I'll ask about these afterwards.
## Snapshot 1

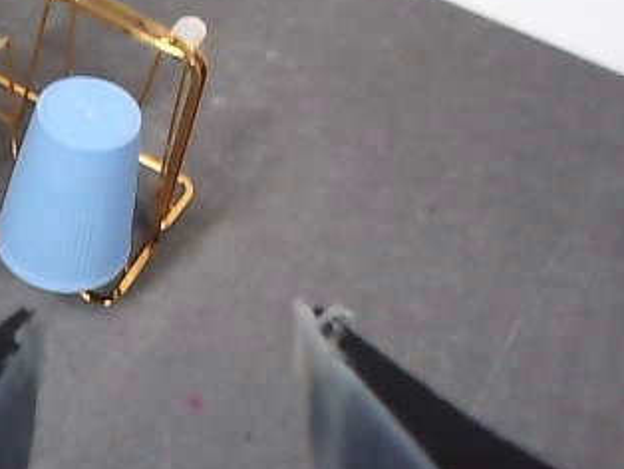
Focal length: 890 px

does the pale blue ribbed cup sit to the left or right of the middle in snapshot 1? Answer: left
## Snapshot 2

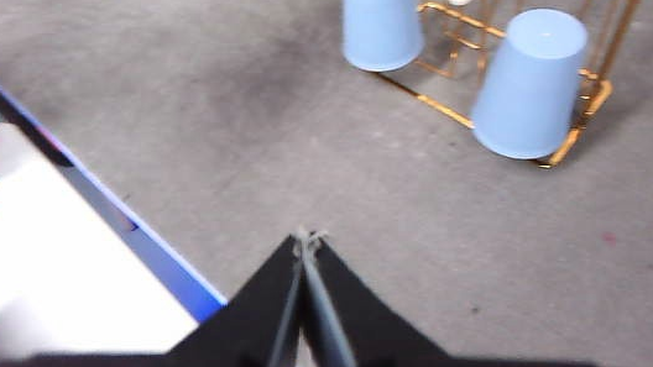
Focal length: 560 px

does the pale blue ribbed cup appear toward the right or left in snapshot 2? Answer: right
